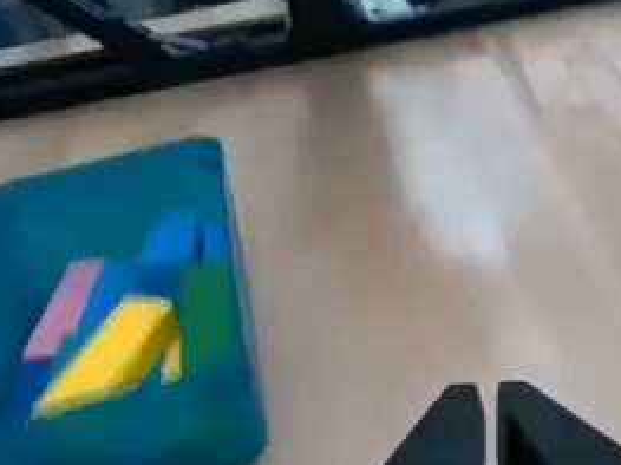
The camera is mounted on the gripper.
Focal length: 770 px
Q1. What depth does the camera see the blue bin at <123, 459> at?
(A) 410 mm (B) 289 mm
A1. B

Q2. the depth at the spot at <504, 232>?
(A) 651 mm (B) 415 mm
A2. B

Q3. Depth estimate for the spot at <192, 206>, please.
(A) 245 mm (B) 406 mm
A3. B

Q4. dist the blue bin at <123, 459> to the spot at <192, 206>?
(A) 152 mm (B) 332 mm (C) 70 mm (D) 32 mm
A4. A

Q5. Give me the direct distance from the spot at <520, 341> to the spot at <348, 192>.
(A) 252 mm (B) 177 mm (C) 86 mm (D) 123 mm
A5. B

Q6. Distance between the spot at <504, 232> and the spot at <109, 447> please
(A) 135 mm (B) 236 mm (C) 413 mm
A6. B

